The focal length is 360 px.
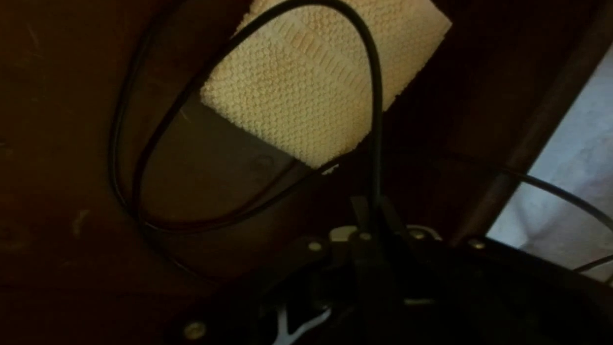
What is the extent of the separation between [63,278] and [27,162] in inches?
3.68

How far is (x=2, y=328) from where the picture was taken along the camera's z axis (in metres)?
0.260

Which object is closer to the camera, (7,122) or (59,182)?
(7,122)

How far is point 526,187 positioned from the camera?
0.716 ft

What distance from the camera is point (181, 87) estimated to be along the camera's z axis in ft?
0.763

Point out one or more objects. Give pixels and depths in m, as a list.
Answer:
- cloth [300, 94]: 0.243 m

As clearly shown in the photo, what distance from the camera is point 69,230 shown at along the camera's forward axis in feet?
0.815

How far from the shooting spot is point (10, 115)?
0.205m

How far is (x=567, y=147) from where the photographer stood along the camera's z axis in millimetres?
217

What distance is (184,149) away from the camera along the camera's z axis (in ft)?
0.828

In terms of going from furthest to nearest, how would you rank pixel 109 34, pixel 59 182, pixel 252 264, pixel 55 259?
1. pixel 252 264
2. pixel 55 259
3. pixel 59 182
4. pixel 109 34

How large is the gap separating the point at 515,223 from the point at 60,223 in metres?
0.300

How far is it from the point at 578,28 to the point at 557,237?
139mm

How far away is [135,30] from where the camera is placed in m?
0.209

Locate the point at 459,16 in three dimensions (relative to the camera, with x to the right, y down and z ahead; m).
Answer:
(0.113, -0.116, 0.269)

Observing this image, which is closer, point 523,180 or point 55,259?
point 523,180

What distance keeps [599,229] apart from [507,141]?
12.6 cm

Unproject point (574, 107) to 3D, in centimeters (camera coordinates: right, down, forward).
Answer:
(15.1, -3.6, 20.4)
